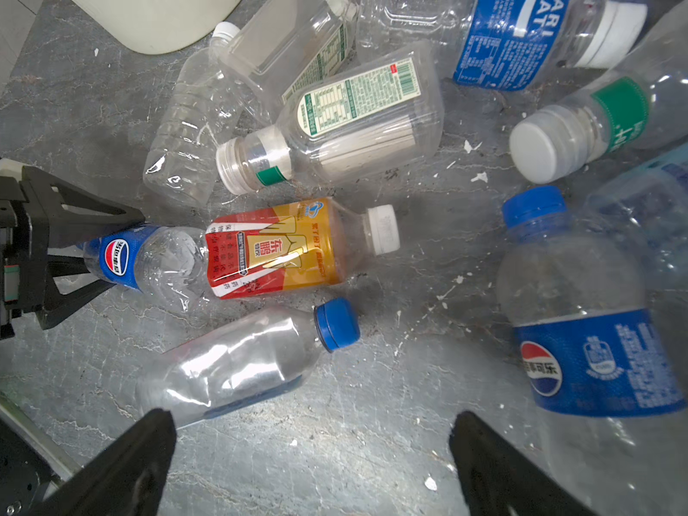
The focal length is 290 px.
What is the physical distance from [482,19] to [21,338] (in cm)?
49.6

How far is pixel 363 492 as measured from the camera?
0.677 feet

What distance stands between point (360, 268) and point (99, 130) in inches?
13.19

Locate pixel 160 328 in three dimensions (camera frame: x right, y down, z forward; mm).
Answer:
(-172, 62, 252)

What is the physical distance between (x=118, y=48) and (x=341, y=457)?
467 millimetres

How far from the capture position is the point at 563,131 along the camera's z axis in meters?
0.176

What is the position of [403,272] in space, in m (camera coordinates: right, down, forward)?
(0.043, 0.010, 0.224)

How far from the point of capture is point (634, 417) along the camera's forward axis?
14.1cm

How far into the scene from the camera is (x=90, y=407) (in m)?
0.253

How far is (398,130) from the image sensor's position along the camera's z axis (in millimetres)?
182

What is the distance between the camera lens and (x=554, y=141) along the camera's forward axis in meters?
0.177

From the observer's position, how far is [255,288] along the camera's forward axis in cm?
19.1

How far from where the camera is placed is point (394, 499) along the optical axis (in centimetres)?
20.3

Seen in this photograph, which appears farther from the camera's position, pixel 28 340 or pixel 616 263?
pixel 28 340

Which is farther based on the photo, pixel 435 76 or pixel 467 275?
pixel 467 275

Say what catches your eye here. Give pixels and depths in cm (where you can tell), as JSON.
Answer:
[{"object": "clear Pepsi-labelled bottle", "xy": [128, 256]}, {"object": "clear blue-capped bottle", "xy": [239, 361]}, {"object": "orange-red labelled bottle", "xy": [276, 248], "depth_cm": 18.2}]

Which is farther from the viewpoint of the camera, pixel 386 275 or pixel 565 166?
pixel 386 275

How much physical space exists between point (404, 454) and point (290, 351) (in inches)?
4.31
